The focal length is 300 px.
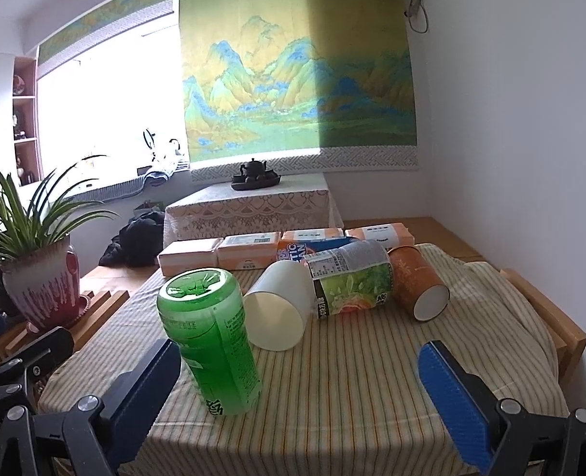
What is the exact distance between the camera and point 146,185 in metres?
1.86

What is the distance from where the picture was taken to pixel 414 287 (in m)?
0.32

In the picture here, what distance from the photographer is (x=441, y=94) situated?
4.564ft

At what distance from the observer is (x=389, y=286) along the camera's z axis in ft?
1.09

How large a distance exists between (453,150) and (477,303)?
4.403ft

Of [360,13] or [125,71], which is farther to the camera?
[125,71]

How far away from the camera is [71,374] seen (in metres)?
0.26

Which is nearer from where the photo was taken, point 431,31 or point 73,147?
point 431,31

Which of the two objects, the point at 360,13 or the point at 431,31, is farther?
the point at 360,13

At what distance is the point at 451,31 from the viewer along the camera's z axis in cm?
109.6

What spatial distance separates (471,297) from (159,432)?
0.40 metres

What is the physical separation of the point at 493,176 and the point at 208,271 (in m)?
1.27

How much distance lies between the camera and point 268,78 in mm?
1641

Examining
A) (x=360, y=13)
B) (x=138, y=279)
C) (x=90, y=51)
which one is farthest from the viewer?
(x=90, y=51)

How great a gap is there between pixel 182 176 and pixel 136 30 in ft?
4.62

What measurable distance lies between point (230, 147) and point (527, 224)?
1.65 meters

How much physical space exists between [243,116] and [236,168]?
1.111ft

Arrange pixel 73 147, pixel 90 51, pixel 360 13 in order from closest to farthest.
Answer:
pixel 360 13
pixel 90 51
pixel 73 147

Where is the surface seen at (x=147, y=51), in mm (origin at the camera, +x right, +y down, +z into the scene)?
(-1180, -1541, 1873)

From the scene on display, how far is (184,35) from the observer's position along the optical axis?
1.55m

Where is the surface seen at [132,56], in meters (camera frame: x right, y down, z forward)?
(-1.339, -1.536, 1.884)

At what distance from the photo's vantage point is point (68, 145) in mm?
2137

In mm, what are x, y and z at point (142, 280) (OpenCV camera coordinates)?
(-714, 193, 1273)
